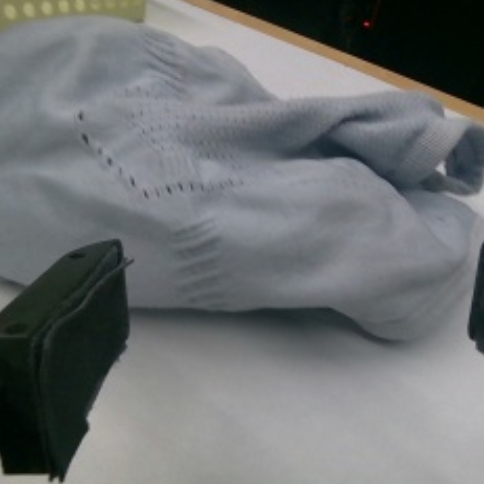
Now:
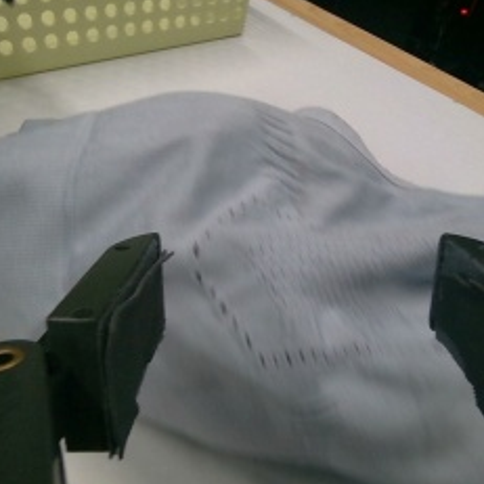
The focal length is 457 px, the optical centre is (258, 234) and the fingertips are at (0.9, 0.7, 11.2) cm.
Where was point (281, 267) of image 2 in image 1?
[159, 123]
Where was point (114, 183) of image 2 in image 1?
[3, 78]
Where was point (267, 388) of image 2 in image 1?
[152, 214]
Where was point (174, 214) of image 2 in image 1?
[61, 93]
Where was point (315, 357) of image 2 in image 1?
[193, 189]
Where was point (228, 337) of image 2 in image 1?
[115, 182]
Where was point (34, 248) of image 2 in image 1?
out of view
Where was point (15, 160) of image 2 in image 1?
out of view
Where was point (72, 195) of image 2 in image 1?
out of view
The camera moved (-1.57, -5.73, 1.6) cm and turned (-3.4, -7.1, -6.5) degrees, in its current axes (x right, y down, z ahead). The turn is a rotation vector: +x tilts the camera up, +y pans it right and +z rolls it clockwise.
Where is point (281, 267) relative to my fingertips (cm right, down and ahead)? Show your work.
Same point in image 1: (159, 123)
Lens distortion: small
With the camera's turn undone = (159, 123) rotated by (3.4, 7.1, 6.5) degrees = (230, 89)
Parallax in y = 89 - 267 = -178 px
Pixels from centre = 89 - 234 = -145 px
Depth = (focal length * move down - pixels from centre * move ahead) / parallax = (457 * (-5.73) - (-145) * 1.6) / (-178) = (-2618.61 - (-232)) / (-178) = -2386.61 / (-178) = 13.4 cm
Right of the camera = (x - centre x) * depth / focal length = (281 - 258) * 13.4 / 457 = 0.7 cm
Down from the camera = (y - centre y) * depth / focal length = (267 - 234) * 13.4 / 457 = 1.0 cm
From the fingertips = (right, down, depth) - fingertips = (0.7, 1.0, 13.4) - (0.9, 0.7, 11.2) = (-0.2, 0.3, 2.2) cm
Between the fingers? no
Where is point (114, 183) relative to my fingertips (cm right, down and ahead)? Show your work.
Same point in image 1: (3, 78)
Lens distortion: small
With the camera's turn undone = (3, 78) rotated by (3.4, 7.1, 6.5) degrees = (87, 33)
Parallax in y = 33 - 183 = -150 px
Pixels from centre = 33 - 234 = -201 px
Depth = (focal length * move down - pixels from centre * move ahead) / parallax = (457 * (-5.73) - (-201) * 1.6) / (-150) = (-2618.61 - (-321.6)) / (-150) = -2297.01 / (-150) = 15.3 cm
Right of the camera = (x - centre x) * depth / focal length = (114 - 258) * 15.3 / 457 = -4.8 cm
Down from the camera = (y - centre y) * depth / focal length = (183 - 234) * 15.3 / 457 = -1.7 cm
From the fingertips = (right, down, depth) - fingertips = (-4.8, -1.7, 15.3) - (0.9, 0.7, 11.2) = (-5.7, -2.4, 4.1) cm
Between the fingers? no
